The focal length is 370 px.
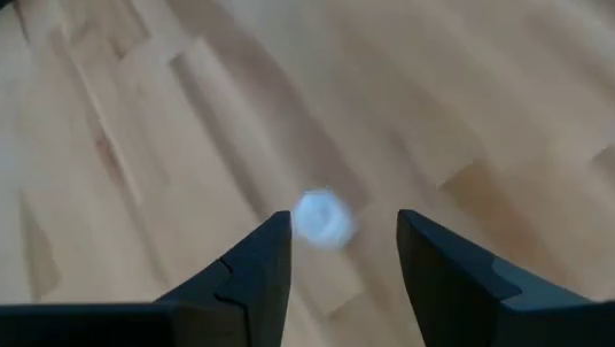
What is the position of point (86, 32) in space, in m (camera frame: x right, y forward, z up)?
(-0.242, 0.404, 0.154)

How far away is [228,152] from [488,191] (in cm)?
21.1

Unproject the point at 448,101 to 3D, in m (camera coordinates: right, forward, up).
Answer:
(0.111, 0.289, 0.057)

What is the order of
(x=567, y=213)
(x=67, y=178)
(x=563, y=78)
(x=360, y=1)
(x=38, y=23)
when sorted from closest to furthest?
(x=567, y=213) < (x=563, y=78) < (x=360, y=1) < (x=67, y=178) < (x=38, y=23)

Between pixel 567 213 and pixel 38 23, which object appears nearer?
pixel 567 213

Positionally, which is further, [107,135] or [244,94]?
[107,135]

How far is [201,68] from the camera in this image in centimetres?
35.4

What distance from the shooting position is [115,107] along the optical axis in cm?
36.9

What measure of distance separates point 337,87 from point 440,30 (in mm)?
97

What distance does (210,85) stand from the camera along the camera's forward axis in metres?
0.347

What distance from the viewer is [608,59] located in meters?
0.268

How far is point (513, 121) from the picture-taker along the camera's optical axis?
0.899 feet

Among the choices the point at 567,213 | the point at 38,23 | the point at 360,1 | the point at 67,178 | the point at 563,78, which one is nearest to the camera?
the point at 567,213

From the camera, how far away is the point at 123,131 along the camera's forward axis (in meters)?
0.360

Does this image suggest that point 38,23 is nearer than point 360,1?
No

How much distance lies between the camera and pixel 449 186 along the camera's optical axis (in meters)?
0.275

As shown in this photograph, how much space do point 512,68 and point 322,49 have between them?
0.155 m

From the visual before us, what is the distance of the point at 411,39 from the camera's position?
0.309 meters

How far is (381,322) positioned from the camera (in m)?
0.265

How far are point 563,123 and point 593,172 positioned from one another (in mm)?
40

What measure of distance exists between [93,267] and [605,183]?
40.9 centimetres

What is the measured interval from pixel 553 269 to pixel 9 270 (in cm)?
45.7

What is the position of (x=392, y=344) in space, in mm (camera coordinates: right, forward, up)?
(59, 260, -118)
